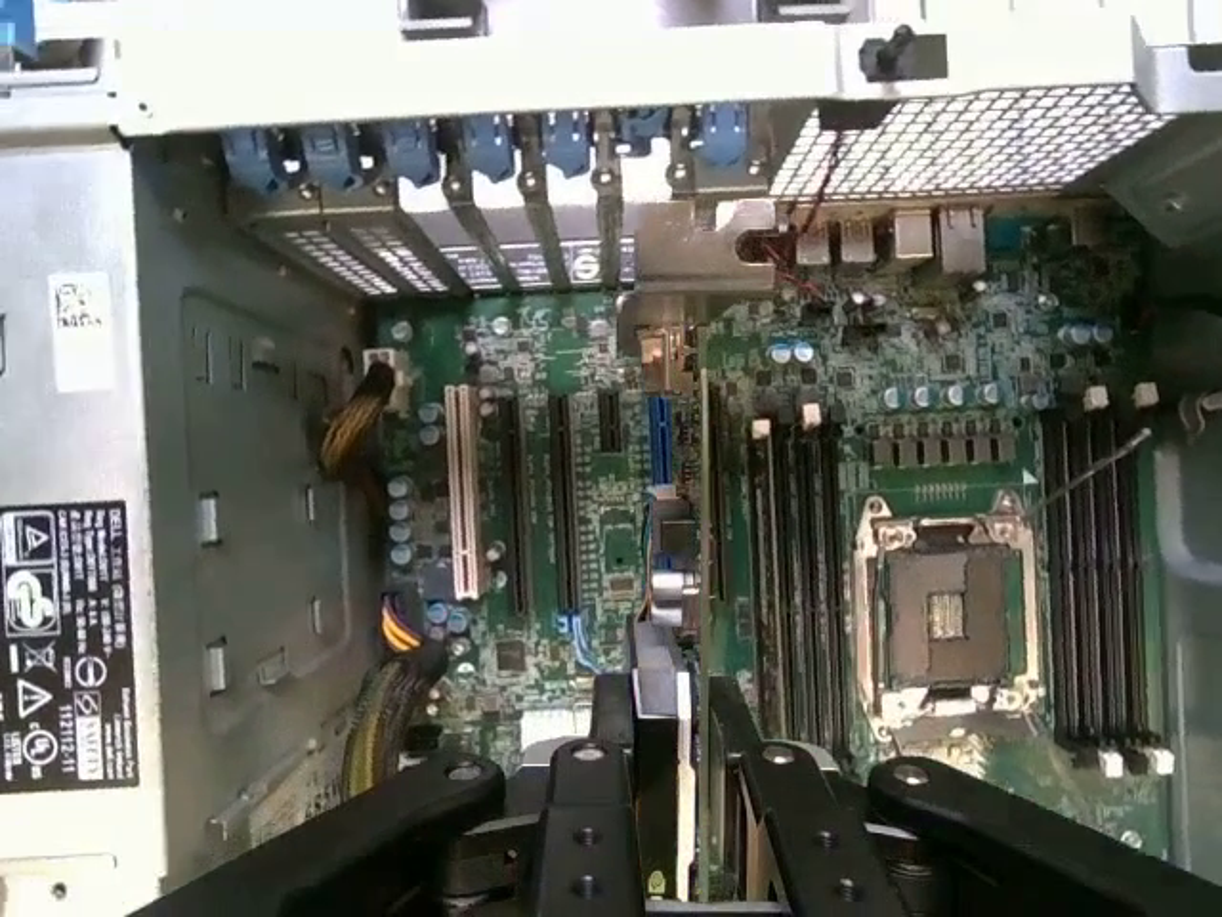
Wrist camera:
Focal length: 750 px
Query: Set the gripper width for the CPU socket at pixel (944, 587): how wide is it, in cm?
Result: 7.7cm
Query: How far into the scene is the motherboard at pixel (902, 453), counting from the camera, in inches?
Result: 12.0in
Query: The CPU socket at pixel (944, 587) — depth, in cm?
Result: 30.9cm
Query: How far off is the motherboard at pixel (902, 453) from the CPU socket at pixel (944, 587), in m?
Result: 0.059m
